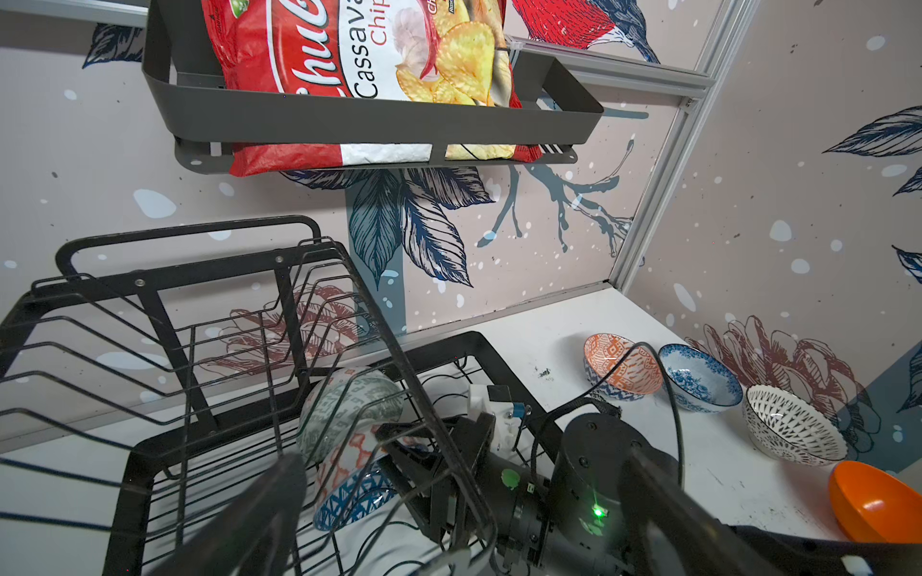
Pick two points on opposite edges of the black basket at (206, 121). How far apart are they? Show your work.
Real size ≈ 37.7 cm
Edges: (147, 79), (584, 143)
Apparent size = sqrt((584 - 147)^2 + (143 - 79)^2) = 442 px
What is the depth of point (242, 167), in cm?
24.1
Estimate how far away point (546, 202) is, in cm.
62.6
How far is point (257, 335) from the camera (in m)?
0.481
